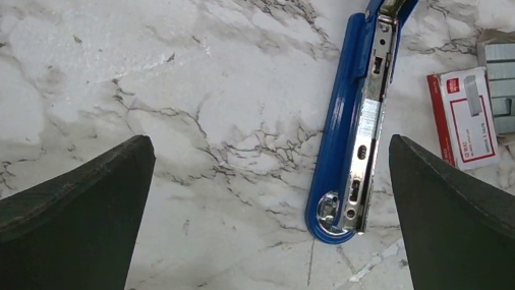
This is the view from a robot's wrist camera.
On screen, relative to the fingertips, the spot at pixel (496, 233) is lower.
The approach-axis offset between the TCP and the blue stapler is 4 centimetres.
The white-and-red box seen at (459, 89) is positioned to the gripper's right.
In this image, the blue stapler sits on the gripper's right.
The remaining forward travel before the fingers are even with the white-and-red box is 11 centimetres.
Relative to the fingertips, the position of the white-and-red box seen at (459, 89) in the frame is higher.
